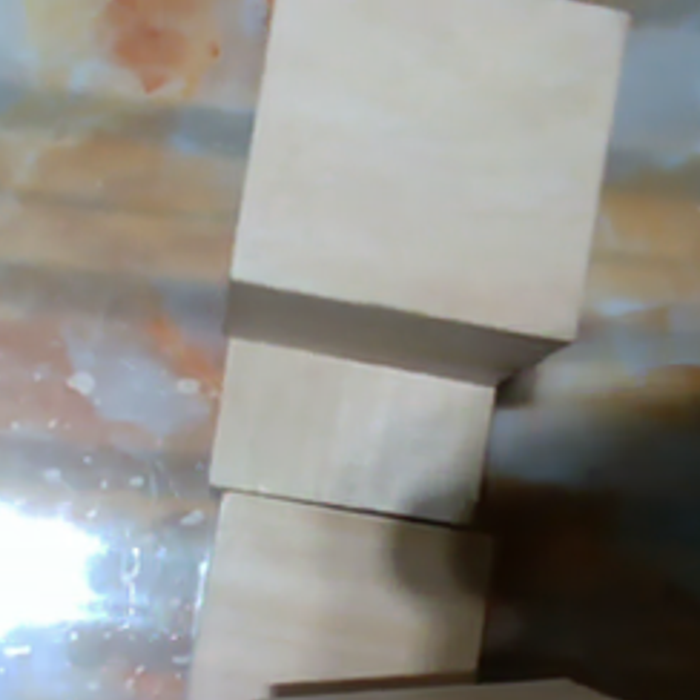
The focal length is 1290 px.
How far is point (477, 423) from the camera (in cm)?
28.0
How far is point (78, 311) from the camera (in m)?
0.335
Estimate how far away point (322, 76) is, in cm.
22.2
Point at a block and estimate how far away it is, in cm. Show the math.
Location: (357, 437)
Edge pixels: (221, 412), (484, 455)
Size in the image = √((484 - 221)² + (455 - 412)²) = 266 px
Physical size ≈ 5.8 cm
Depth = focal length · physical size / size in the image = 1290 · 5.8 / 266 = 28.1 cm
